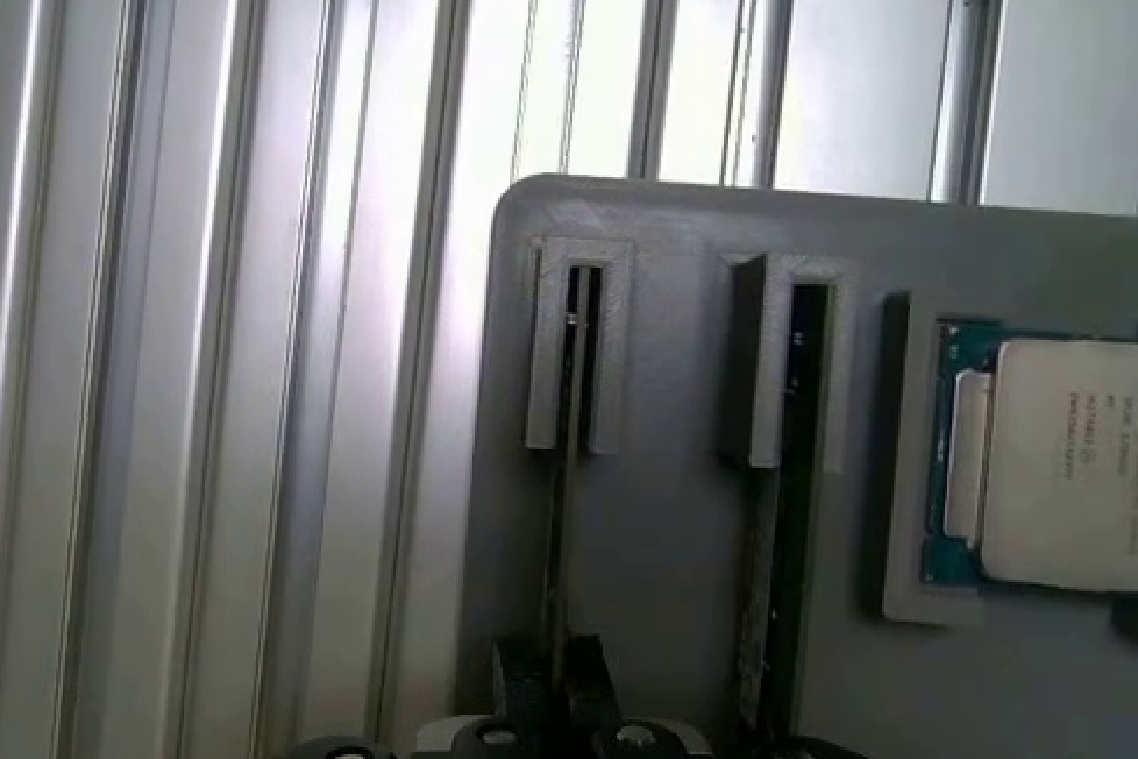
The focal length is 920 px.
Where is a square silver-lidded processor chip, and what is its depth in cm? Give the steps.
Location: (1090, 462)
Endpoints: (1074, 589), (1093, 340)
Span in the image = √((1093 - 1074)² + (589 - 340)²) = 250 px
Real span ≈ 4.2 cm
Depth = focal length · real span / span in the image = 920 · 4.2 / 250 = 15.5 cm
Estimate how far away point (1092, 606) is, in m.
0.166
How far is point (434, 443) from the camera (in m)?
0.179
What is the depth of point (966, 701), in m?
0.167
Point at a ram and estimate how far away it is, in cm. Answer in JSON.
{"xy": [564, 518], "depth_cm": 15.2}
